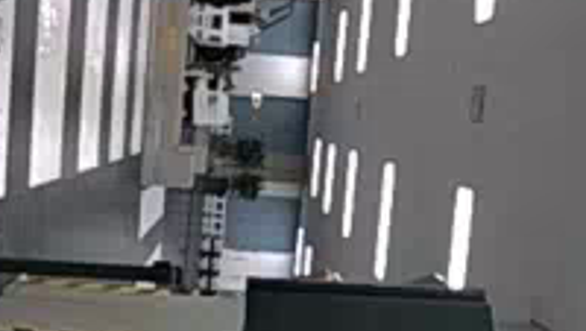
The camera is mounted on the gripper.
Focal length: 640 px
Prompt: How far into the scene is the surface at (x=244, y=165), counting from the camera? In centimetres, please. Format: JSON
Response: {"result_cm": 1316.7}

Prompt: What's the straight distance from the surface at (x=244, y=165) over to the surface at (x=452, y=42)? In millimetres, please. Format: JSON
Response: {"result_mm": 8276}

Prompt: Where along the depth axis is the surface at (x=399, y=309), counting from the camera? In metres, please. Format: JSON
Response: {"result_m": 1.838}

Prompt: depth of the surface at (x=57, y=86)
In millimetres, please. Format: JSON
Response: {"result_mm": 3589}

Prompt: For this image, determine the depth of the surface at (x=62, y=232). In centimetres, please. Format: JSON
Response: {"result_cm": 398.9}

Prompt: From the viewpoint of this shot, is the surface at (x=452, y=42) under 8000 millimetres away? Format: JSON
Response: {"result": true}

